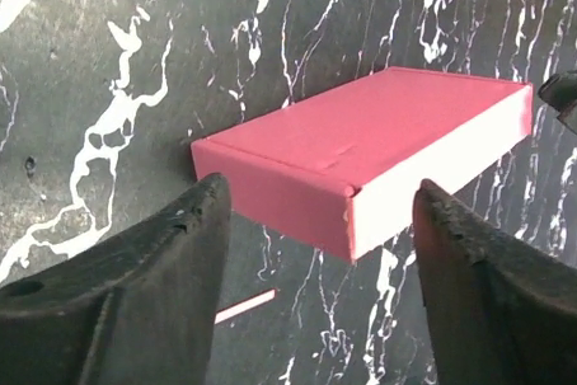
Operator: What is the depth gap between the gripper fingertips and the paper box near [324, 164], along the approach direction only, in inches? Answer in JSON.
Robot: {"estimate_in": 0.9}
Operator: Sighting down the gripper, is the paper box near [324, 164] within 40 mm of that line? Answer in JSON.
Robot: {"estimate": true}
